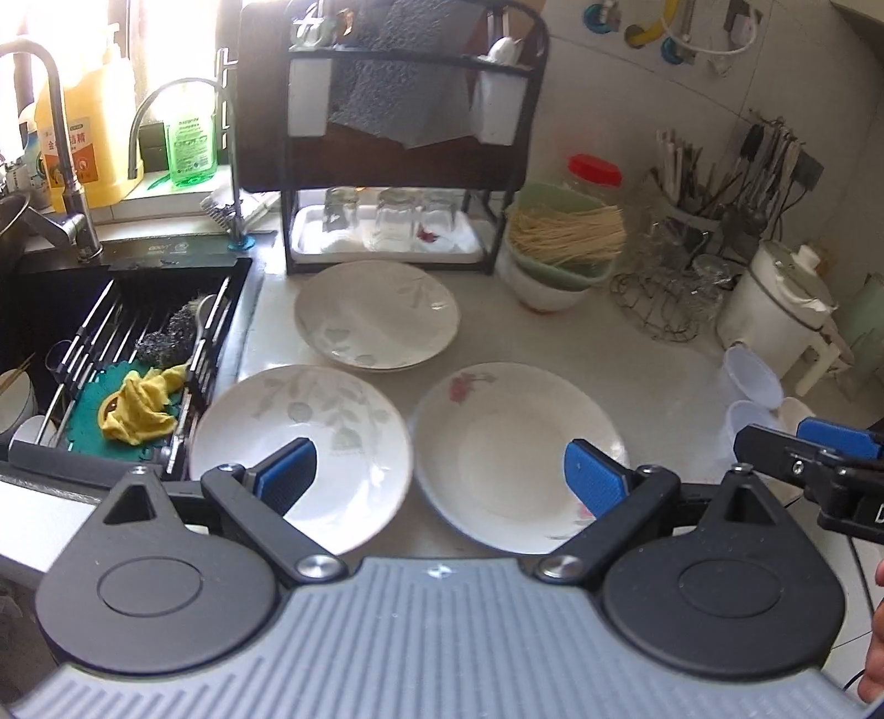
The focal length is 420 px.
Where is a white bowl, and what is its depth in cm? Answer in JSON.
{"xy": [541, 298], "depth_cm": 50.4}
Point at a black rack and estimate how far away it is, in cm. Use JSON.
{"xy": [351, 158], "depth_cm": 49.0}
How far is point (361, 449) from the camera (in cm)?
35.9
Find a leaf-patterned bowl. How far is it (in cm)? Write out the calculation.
Position in the image: (379, 316)
Edge pixels: (295, 315), (459, 315)
Apparent size = 459 - 295 = 164 px
Actual size: about 18.3 cm
Distance = focal length * actual size / apparent size = 420 * 18.3 / 164 = 46.9 cm
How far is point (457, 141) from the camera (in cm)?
47.7
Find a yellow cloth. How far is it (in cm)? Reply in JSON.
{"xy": [133, 418], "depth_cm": 38.7}
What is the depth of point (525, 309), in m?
0.552
